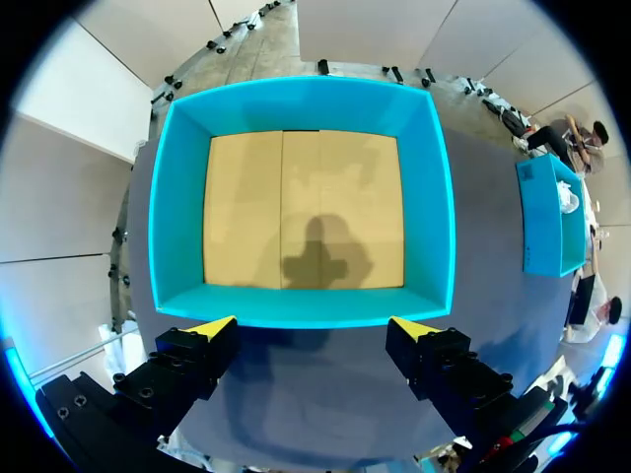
Q: distance from camera to point (219,150) in m? Answer in a sentence.
A: Its depth is about 0.335 meters.
Q: Does point (292,159) fall at a range of less than 0.72 meters from the camera? True or false?
A: True.
Q: Point (351,211) vs point (160,302), which is nearer the lens? Answer in a sentence.
A: It looks like point (160,302) is nearer.
Q: Report the point-to-point distance between point (341,269) and point (351,211). Use m. Tell me briefly.
A: roughly 0.098 meters
Q: how far apart point (292,159) and point (219,150)
Use m. Answer in a sentence.
A: They're about 0.143 meters apart.
Q: What's the range from the camera to point (282,257) in m? Tell me briefly.
A: Close to 0.339 meters.
